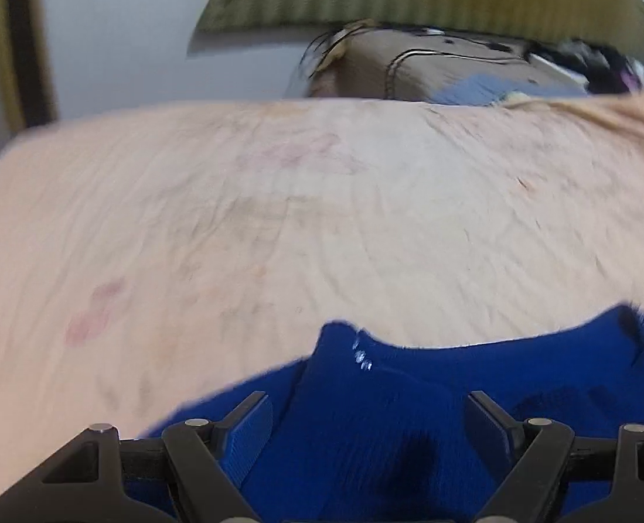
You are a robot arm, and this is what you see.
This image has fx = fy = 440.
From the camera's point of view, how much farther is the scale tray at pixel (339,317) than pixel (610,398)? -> I don't see the scale tray anywhere in the frame.
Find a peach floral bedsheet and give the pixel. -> (316,233)
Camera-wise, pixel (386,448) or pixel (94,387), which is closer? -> Pixel (386,448), I think.
